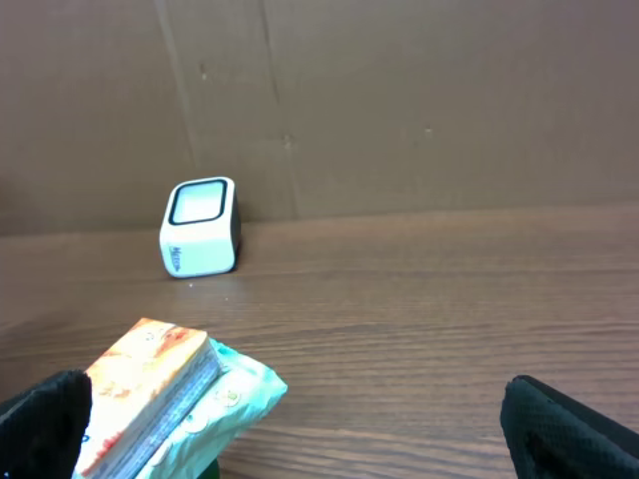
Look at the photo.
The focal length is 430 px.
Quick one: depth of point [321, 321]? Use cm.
roughly 41.9 cm

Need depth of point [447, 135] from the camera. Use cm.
roughly 56.1 cm

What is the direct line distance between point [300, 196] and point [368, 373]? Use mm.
roughly 342 mm

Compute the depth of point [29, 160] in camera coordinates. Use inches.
roughly 27.5 in

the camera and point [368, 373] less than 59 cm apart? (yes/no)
yes

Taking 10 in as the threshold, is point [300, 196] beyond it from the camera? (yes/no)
yes

